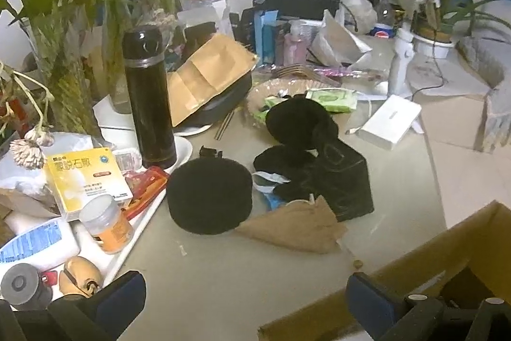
Input: Which way, closer to the camera or farther from it, must the open cardboard box seen at (502, 259) be carried to arrive at the black thermos?
Output: farther
Input: which way should the open cardboard box seen at (502, 259) move sideways to be horizontally centered in the image? one word please.
Output: left
Input: I need the image direction: is the tan cloth pouch up or down from the black thermos in this shot?
Output: down
Input: With respect to the tan cloth pouch, does the white flat box seen at (390, 121) appear down or up in the frame?
Output: up
Input: Left or right: which way does the yellow medicine box seen at (88, 183) travel to reach the open cardboard box seen at (502, 259) in this shot?
Output: right
Input: Moving the open cardboard box seen at (502, 259) toward the white flat box seen at (390, 121): up or down, as seen in the picture?
Output: up
Input: Benchmarked against the open cardboard box seen at (502, 259), is the white flat box seen at (390, 121) farther or closer from the viewer's standpoint?
Output: farther
Input: Which side is the tan cloth pouch on compared to the white flat box seen at (390, 121) in the image, right or left?
Output: left
